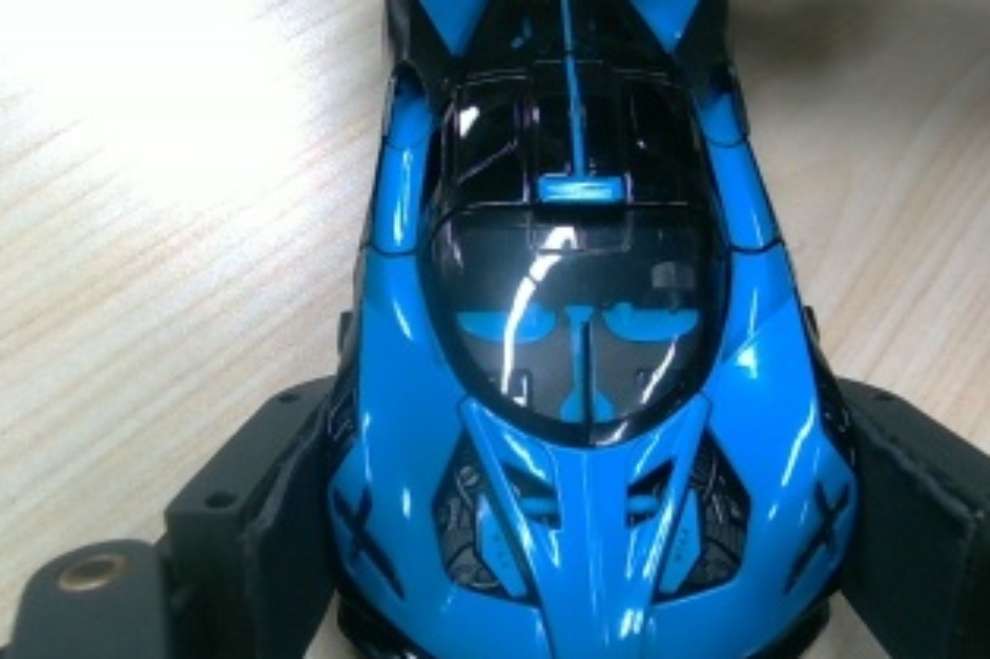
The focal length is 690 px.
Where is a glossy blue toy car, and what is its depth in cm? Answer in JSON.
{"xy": [591, 455], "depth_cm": 7.8}
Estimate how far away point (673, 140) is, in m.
0.092
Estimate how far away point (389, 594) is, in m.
0.074
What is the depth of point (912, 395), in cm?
11.7
